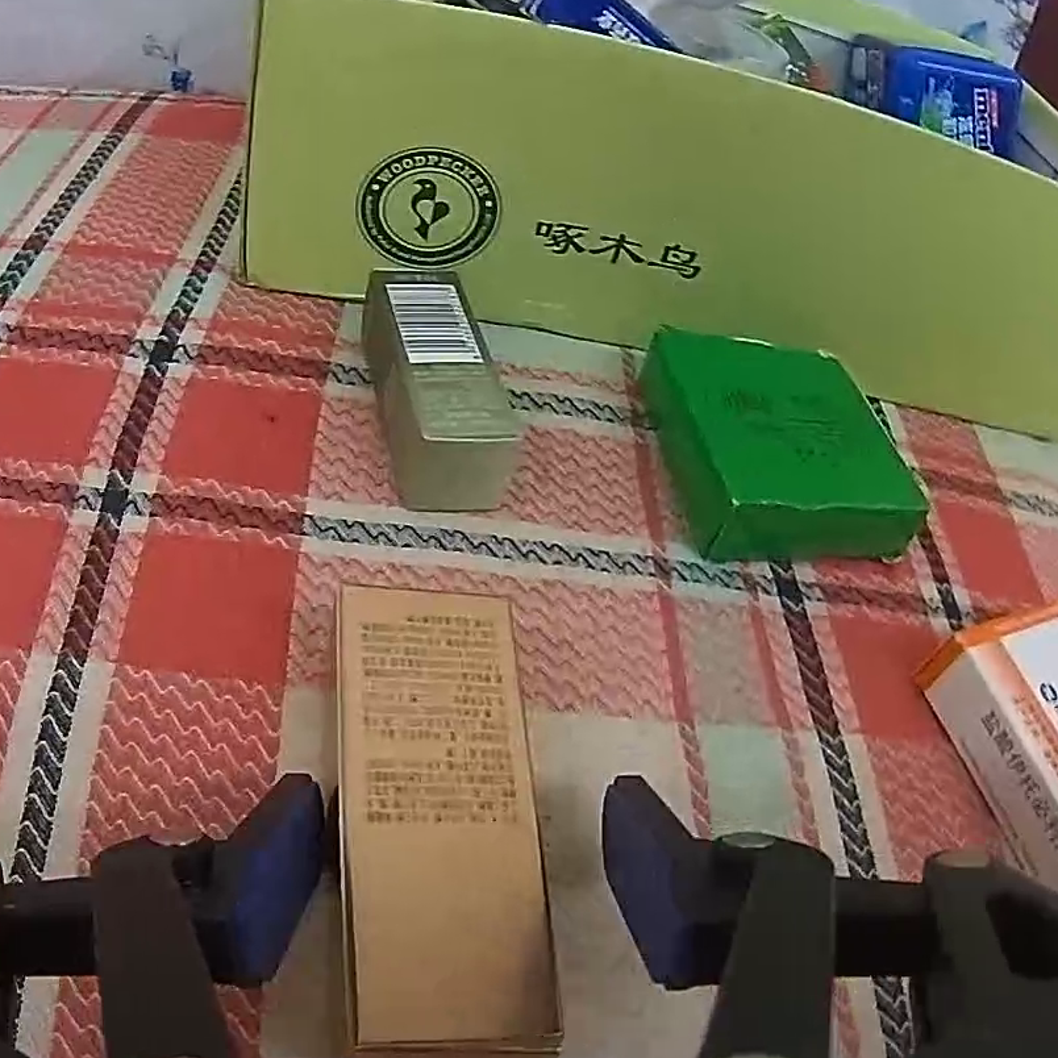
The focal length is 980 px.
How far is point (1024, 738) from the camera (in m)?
0.18
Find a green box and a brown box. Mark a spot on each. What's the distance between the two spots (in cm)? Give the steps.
Green box: at (966, 284), depth ≈ 24.5 cm
Brown box: at (448, 932), depth ≈ 12.6 cm
Difference across the image ≈ 19.4 cm
Depth difference = 24.5 - 12.6 = 11.9 cm
Total distance = sqrt(difference across the image^2 + depth difference^2) = sqrt(19.4^2 + 11.9^2) = 22.8 cm
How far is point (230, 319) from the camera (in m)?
0.24
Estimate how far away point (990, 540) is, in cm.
25.4
